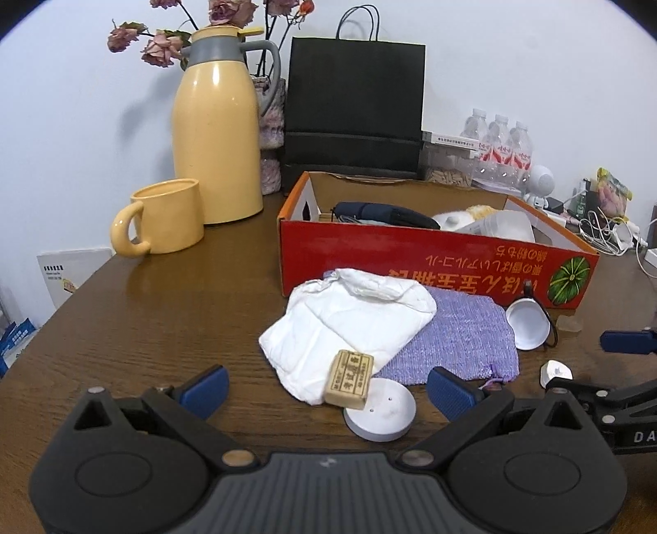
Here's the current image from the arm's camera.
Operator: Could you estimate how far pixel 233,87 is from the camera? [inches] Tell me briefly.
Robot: The distance between the lens and pixel 233,87 is 13 inches.
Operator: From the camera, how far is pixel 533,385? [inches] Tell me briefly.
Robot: The z-distance from the camera to pixel 533,385 is 7 inches.
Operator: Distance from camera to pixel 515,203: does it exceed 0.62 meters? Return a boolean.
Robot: false
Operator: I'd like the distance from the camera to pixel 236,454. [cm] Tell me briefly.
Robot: Seen from the camera, pixel 236,454 lies at a depth of 6 centimeters.
